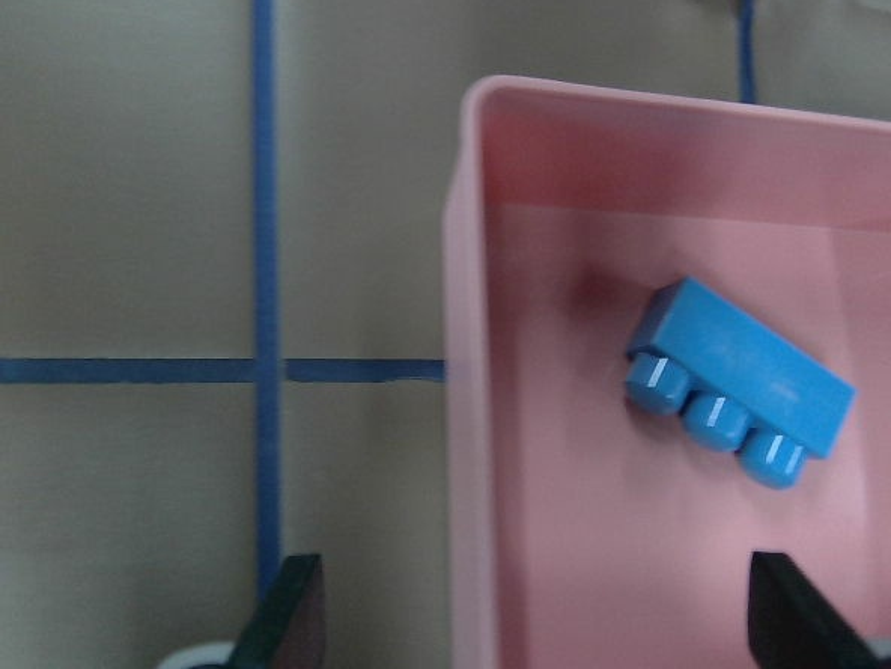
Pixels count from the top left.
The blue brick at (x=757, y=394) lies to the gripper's right.
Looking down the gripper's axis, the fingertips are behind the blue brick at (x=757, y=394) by 6.1 inches.
